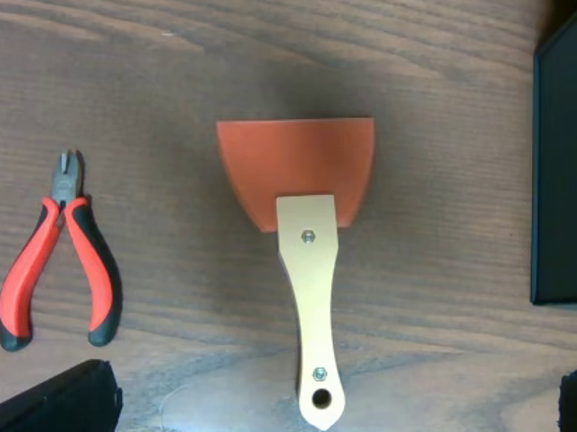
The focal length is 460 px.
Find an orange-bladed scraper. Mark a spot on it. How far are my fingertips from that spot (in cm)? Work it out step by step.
Where the fingertips would meet: at (337, 391), depth ~ 9.5 cm
Orange-bladed scraper: at (296, 160), depth ~ 27.4 cm
Forward = object depth - fingertip depth = 27.4 - 9.5 = 17.9 cm
Right of the fingertips ~ -2.6 cm
Down from the fingertips ~ -7.5 cm
Straight-line distance = sqrt(forward**2 + right**2 + down**2) = sqrt(17.9**2 + (-2.6)**2 + (-7.5)**2) = 19.6 cm
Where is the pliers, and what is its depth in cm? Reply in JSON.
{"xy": [65, 201], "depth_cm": 25.0}
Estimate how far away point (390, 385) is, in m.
0.265
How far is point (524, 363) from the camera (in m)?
0.278
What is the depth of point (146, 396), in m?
0.245
